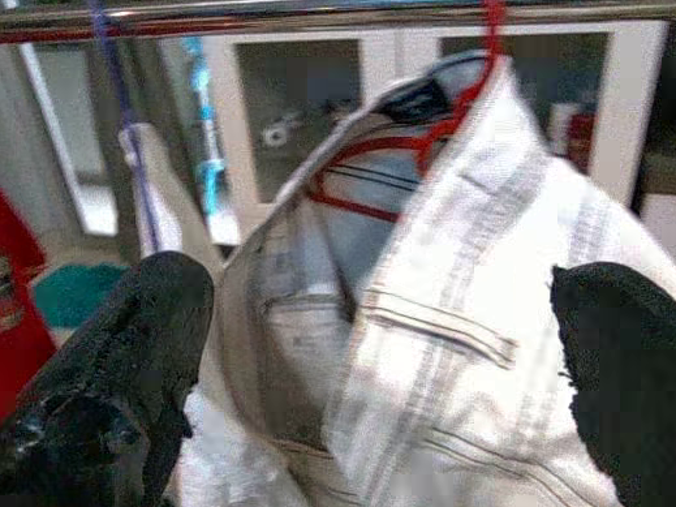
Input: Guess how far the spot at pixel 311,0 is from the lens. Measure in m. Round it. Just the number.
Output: 0.23
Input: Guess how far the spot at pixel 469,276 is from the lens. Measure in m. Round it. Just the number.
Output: 0.20
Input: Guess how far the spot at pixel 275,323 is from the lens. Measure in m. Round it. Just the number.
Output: 0.37
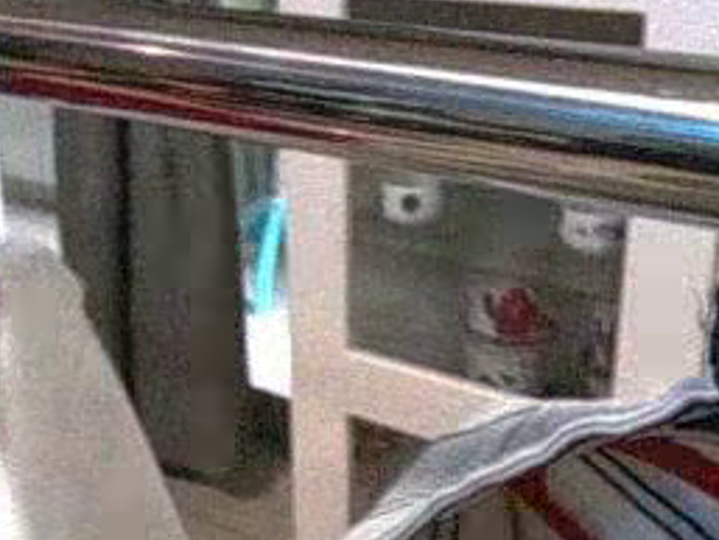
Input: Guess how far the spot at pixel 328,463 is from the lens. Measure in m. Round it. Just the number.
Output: 0.98
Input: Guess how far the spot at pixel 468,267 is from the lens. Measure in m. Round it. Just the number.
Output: 0.97
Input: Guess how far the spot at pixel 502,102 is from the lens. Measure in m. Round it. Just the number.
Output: 0.15
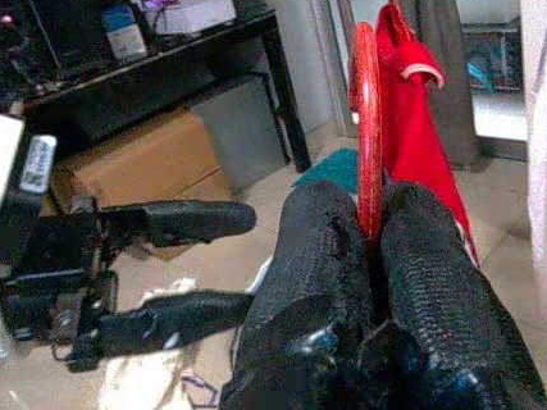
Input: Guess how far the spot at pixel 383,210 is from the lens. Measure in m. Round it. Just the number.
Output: 0.08
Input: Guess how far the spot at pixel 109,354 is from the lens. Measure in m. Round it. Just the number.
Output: 0.23
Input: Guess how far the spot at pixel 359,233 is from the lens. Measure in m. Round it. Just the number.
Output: 0.08
